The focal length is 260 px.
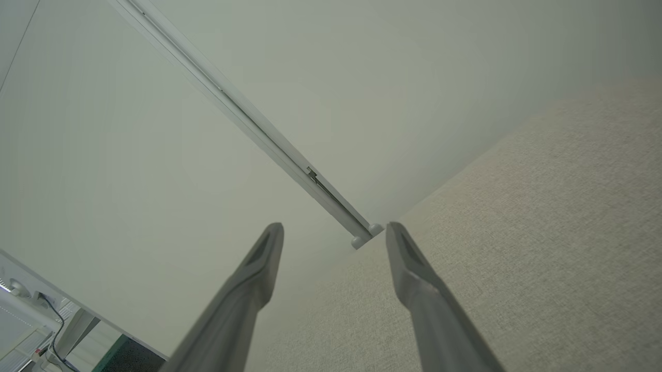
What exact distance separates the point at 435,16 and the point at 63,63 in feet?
3.044

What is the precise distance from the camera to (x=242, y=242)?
2.729ft

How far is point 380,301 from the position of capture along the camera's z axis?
31.0 centimetres

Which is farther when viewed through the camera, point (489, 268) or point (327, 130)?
point (327, 130)

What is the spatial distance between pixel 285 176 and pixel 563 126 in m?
0.603

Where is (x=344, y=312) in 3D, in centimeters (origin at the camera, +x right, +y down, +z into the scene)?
(1.9, 14.4, 34.8)

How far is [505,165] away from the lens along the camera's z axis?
33.7 centimetres

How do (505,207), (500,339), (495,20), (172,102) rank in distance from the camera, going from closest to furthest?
(500,339) → (505,207) → (495,20) → (172,102)

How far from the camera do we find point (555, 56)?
22.96 inches

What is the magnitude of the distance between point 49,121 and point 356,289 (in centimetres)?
94.7

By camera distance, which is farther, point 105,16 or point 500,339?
point 105,16

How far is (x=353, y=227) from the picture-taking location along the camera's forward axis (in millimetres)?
807

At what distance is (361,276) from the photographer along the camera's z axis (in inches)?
15.29

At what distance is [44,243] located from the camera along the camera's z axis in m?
0.850

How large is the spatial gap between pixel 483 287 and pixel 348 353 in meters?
0.161

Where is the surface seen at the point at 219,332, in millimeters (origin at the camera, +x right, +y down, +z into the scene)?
(-27, 31, 62)

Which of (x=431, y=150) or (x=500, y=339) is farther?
(x=431, y=150)

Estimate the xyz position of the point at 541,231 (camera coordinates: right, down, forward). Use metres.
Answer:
(0.190, 0.022, 0.225)

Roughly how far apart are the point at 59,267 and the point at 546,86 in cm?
163.3

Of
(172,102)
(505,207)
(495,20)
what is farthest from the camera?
(172,102)

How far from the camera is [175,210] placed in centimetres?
79.2

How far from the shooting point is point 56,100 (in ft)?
2.149

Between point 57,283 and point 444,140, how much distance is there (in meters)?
1.434
